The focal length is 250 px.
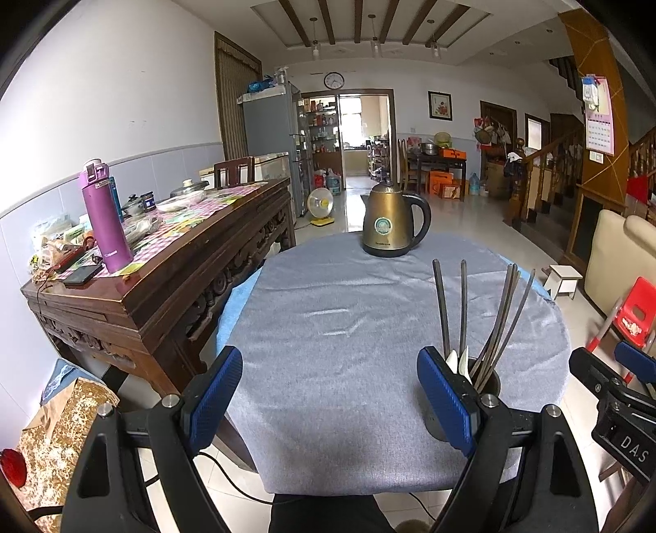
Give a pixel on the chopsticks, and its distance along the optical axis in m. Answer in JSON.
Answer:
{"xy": [498, 324], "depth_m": 0.251}

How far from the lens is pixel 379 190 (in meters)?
0.703

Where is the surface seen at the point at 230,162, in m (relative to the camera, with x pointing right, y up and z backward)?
(-0.654, 0.803, -1.468)

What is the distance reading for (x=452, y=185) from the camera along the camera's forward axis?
12.470 ft

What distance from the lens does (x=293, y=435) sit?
31.1 centimetres

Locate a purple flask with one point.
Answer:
(105, 222)

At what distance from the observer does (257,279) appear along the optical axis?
701 mm

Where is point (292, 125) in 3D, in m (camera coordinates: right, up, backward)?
(-0.433, 1.915, -2.638)

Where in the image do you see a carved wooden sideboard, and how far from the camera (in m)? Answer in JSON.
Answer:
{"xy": [164, 283], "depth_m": 0.378}

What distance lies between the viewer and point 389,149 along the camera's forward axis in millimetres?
4395

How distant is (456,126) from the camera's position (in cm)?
374.5

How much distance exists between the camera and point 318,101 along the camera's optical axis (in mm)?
3887

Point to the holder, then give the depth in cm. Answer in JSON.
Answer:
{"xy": [490, 383], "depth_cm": 24.8}

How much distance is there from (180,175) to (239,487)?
81.53 inches

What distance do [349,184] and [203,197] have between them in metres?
4.317

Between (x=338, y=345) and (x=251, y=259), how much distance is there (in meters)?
0.438

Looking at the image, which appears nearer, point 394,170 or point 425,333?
point 425,333

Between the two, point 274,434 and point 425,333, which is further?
point 425,333

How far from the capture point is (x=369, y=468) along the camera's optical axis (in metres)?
0.259

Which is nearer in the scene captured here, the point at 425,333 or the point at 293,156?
the point at 425,333

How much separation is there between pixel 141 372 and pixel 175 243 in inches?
10.97
